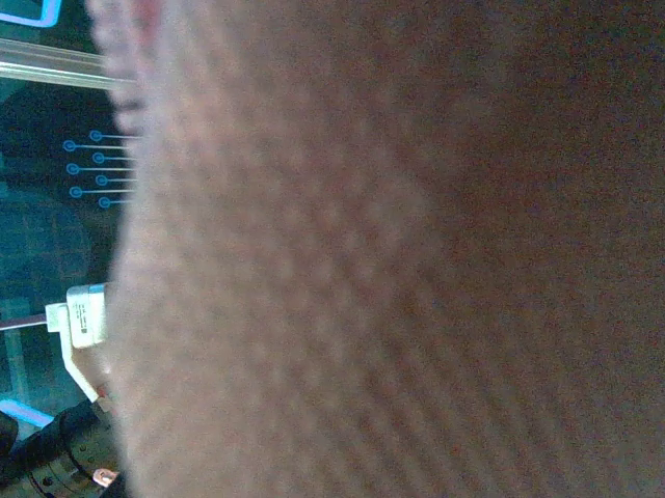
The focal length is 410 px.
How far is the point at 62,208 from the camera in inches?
24.90

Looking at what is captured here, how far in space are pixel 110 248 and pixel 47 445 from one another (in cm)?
47.2

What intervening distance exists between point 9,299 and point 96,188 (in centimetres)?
20.7

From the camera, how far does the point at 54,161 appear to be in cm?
62.6

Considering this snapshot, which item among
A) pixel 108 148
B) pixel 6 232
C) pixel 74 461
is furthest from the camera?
pixel 108 148

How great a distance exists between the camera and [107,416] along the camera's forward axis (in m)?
0.261

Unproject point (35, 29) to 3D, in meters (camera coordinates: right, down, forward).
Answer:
(-0.409, -0.307, 0.552)

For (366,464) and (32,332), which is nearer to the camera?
(366,464)

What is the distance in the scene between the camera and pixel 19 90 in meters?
0.598

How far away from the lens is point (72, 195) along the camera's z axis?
64.1 centimetres

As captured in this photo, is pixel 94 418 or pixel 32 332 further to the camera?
pixel 32 332

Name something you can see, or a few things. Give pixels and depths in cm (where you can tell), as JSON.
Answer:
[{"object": "white adapter", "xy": [88, 314], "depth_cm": 26.9}, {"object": "bag", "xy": [395, 270]}]

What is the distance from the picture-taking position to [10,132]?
0.592 meters

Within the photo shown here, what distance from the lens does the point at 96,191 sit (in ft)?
2.170

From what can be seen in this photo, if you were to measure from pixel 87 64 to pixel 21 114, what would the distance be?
0.124 metres

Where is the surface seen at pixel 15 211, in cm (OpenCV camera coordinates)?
(-47.2, -6.2, 59.6)

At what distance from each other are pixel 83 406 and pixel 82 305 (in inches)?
2.72

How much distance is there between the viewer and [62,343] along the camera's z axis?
0.858ft
